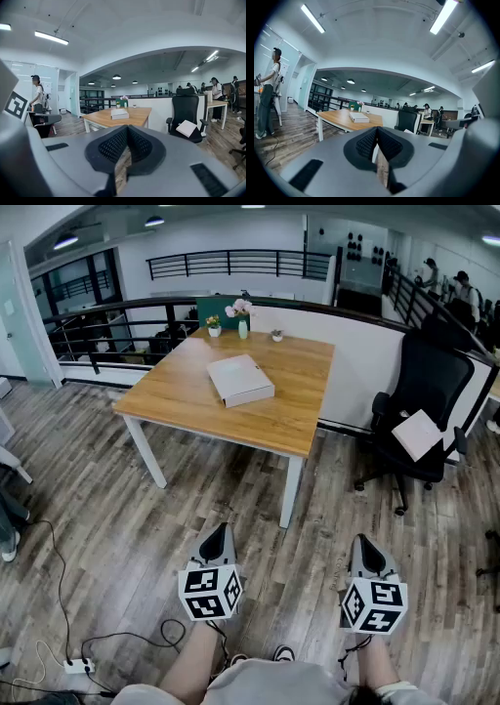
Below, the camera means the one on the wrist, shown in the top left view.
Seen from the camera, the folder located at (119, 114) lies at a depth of 93.5cm.
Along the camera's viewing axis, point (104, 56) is 219.0cm out.
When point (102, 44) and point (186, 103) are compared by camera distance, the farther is point (102, 44).
